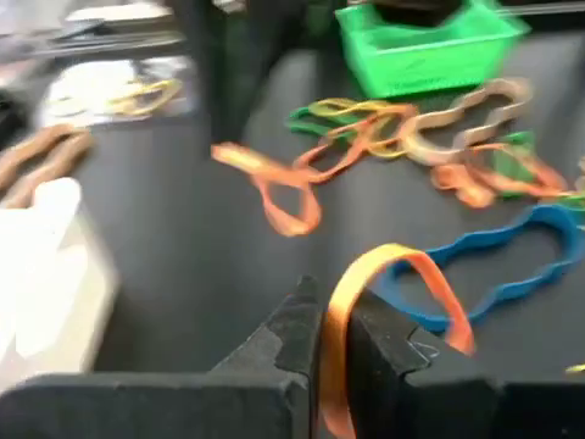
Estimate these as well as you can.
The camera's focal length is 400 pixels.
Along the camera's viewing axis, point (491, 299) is 0.240 metres out.
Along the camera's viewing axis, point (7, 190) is 0.355 metres out.
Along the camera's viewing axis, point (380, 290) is 0.255 metres out.
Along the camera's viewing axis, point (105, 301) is 0.263 metres out.
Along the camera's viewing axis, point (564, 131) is 0.356 metres out.
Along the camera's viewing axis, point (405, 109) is 0.387 metres out.
